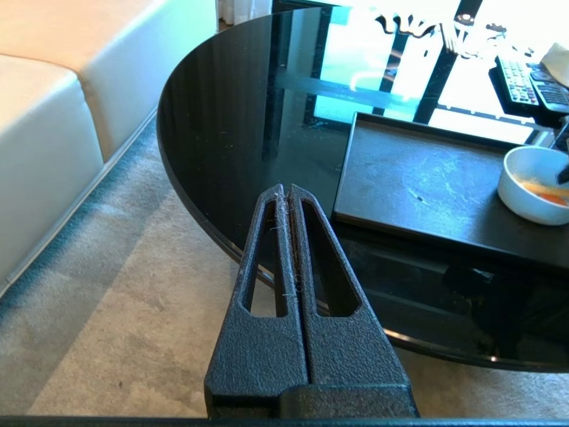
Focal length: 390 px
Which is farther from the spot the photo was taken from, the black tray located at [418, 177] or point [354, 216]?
the black tray located at [418, 177]
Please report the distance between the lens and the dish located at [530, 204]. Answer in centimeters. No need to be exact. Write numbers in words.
fifty-two centimetres
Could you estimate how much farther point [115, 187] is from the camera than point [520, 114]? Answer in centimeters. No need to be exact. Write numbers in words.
thirty-eight centimetres
